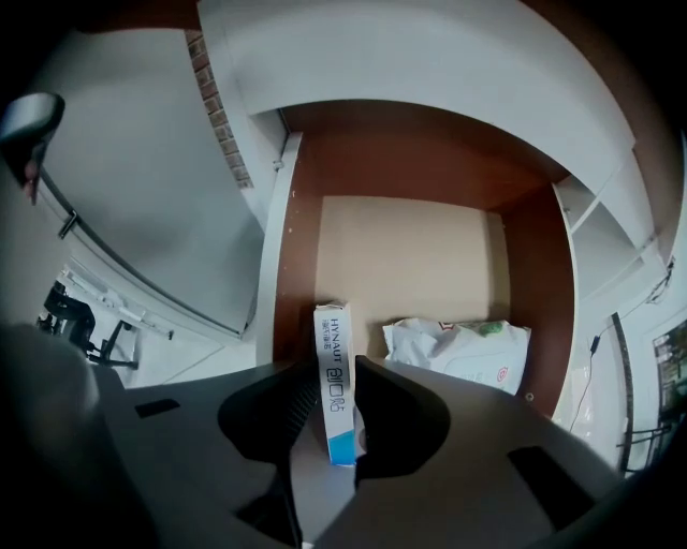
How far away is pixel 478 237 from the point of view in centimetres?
18.6

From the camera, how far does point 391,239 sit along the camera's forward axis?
19.5 cm

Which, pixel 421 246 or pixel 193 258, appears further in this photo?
pixel 193 258

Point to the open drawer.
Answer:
(288, 267)

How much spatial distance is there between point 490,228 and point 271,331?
298 mm

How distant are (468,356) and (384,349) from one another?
8.8 centimetres

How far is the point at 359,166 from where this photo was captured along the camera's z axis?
15.7 cm

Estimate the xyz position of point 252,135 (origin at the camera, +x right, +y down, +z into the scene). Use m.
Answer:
(-0.056, -0.089, 0.076)

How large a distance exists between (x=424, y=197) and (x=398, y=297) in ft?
0.450

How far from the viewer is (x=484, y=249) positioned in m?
0.184

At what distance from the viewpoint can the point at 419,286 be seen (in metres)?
0.183

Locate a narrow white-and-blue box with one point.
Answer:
[334,370]

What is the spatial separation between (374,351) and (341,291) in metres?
0.079

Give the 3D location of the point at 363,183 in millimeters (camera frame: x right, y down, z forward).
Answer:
(27, -113, 183)

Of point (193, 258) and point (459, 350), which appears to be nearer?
point (459, 350)

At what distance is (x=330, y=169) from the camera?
0.164 m

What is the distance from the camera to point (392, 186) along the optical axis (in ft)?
0.592

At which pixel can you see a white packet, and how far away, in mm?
[462, 350], 122 mm

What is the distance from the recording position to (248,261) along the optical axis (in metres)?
0.694
